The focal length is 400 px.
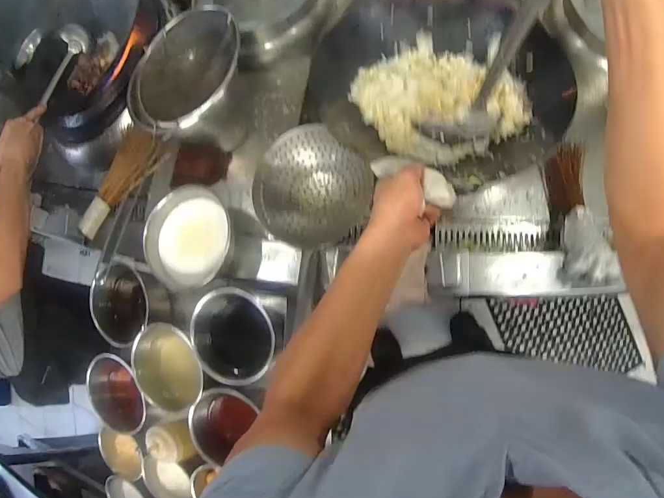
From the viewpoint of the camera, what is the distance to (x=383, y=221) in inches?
16.16

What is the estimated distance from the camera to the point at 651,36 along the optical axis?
0.546 ft

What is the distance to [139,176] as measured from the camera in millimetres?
831

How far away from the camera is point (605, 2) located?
0.596 feet

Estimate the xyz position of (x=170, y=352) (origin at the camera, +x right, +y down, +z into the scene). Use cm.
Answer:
(-32.8, 21.3, 73.3)

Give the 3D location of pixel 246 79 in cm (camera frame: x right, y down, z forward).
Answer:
(-21.2, -36.9, 84.6)

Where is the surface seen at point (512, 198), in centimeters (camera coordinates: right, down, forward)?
(36.2, -9.7, 74.3)

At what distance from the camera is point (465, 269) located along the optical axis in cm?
67.0

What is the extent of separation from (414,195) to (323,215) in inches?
14.41

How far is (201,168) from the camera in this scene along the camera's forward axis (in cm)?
79.8

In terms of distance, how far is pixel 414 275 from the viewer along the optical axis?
0.67 meters

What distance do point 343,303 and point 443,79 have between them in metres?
0.44

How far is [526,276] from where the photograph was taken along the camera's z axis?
64.4 cm

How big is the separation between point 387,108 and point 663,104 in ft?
1.56

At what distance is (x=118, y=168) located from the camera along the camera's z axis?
82.6 centimetres
